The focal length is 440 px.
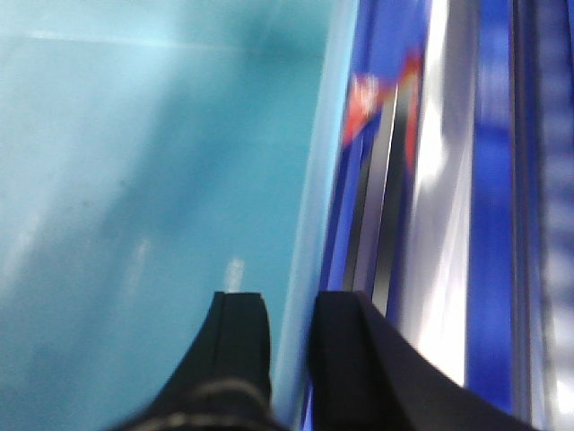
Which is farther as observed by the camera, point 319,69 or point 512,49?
point 512,49

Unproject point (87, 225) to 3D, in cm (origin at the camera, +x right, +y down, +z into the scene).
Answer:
(-9.6, 1.2, 21.5)

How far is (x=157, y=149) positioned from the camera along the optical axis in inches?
8.58

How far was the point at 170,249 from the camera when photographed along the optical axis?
8.53 inches

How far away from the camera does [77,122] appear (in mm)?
223

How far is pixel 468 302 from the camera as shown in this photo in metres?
0.253

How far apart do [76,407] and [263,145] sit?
5.99 inches

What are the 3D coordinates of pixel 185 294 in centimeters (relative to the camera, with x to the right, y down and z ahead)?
(-5.0, 4.6, 21.8)

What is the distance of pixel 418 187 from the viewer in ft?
0.958

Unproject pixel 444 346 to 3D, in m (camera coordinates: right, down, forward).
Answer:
(0.086, 0.079, 0.242)

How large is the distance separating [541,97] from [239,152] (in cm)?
27.9

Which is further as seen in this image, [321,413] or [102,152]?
[102,152]

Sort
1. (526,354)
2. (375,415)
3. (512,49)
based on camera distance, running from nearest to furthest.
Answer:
(375,415) → (526,354) → (512,49)

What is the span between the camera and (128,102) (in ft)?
0.730

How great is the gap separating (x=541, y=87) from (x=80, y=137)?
350mm

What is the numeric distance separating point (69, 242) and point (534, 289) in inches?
11.17

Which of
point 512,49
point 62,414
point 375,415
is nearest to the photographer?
point 375,415

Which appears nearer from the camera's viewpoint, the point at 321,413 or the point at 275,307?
the point at 321,413

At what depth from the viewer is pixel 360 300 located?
0.371 feet

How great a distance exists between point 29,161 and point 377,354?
204mm

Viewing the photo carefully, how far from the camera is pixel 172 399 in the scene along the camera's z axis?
0.234ft

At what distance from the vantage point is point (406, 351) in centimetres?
8.9

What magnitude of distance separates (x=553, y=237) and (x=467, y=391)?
0.280 metres
